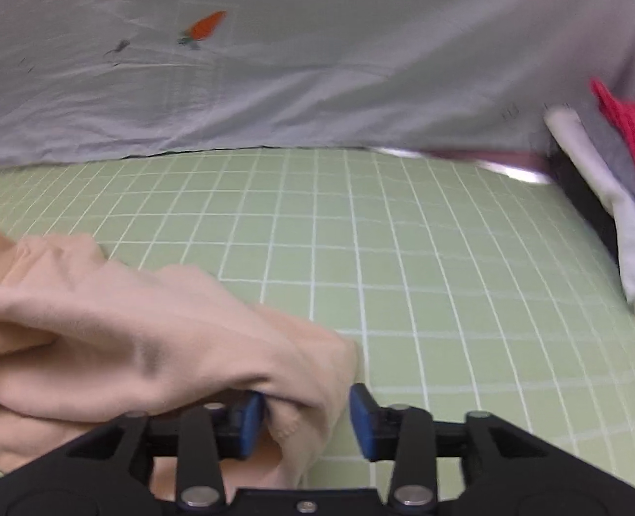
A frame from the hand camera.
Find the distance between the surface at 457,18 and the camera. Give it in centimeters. About 37.3 centimetres
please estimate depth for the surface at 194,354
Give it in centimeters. About 14.0 centimetres
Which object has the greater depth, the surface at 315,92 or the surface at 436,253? The surface at 315,92
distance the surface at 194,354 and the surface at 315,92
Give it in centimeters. About 42.4 centimetres
